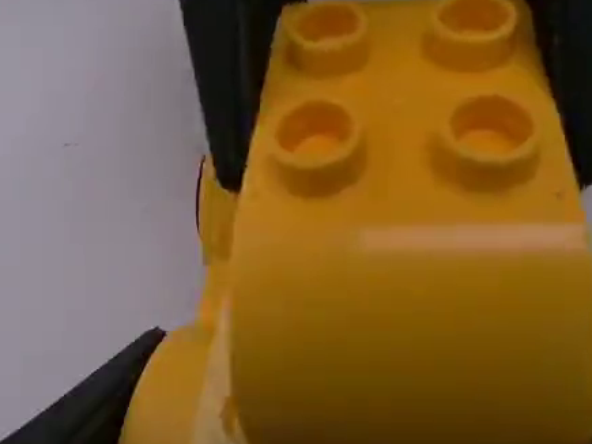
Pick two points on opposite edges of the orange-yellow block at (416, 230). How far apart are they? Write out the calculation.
Physical size ~ 3.3 cm
Opposite edges: (234, 230), (585, 230)
Size in pixels = 585 - 234 = 351 px
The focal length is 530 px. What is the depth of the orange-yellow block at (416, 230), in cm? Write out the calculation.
Distance = focal length * physical size / size in pixels = 530 * 3.3 / 351 = 5.0 cm
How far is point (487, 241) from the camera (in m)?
0.048
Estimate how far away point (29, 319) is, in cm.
11.4
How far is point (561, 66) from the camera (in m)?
0.055
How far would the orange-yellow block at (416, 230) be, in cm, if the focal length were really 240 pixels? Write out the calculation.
Distance = focal length * physical size / size in pixels = 240 * 3.3 / 351 = 2.3 cm
